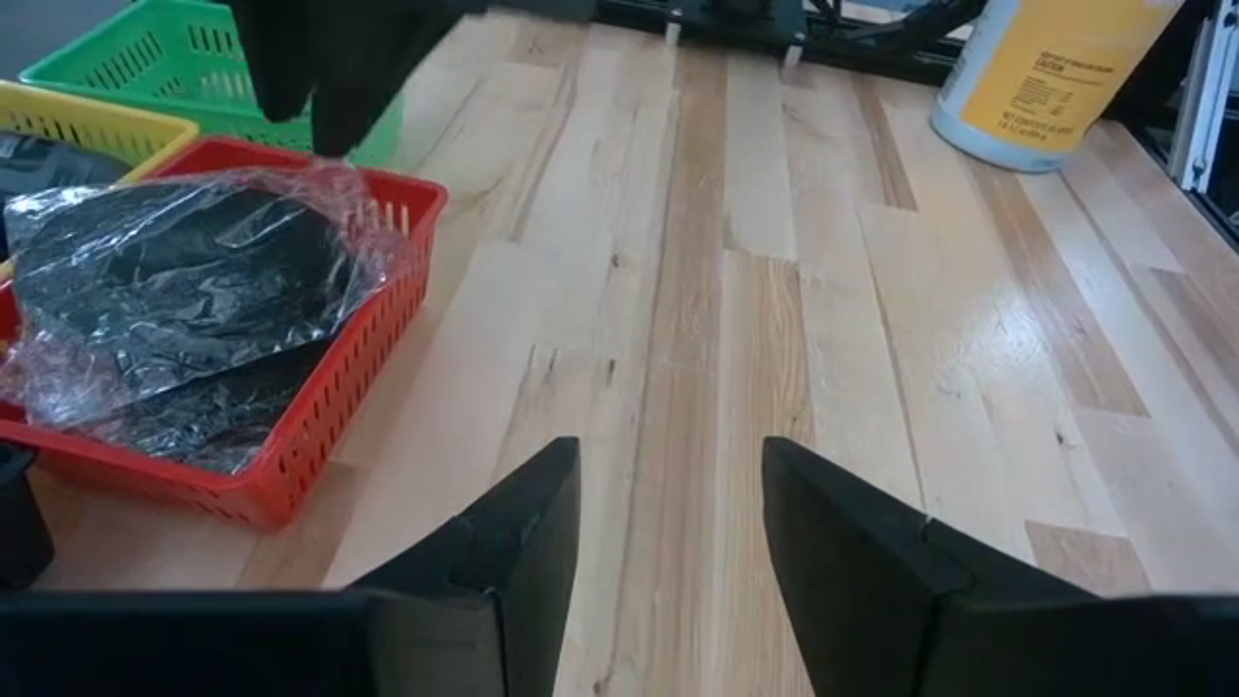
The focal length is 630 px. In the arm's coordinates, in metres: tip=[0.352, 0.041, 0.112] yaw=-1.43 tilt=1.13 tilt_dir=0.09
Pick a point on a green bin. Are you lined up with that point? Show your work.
Green bin: at (157, 60)
Spot straight below the gripper: (615, 690)
Error right in the image ≈ -0.275 m
Error up in the image ≈ 0.308 m
Image right, in the arm's axes = (cos(yaw), sin(yaw)) = (cos(-1.43), sin(-1.43)) = (0.140, -0.990)
Image up, in the arm's axes = (-sin(yaw), cos(yaw)) = (0.990, 0.140)
Move = error right · image right + error up · image up = -0.275 · (0.140, -0.990) + 0.308 · (0.990, 0.140) = (0.266, 0.315) m
Target = tip + move = (0.352, 0.041) + (0.266, 0.315) = (0.618, 0.356) m
Distance to move = √(0.266² + 0.315²) = 0.412 m
Lined up (within 0.02 m)? 0.412 ≥ 0.02, so no
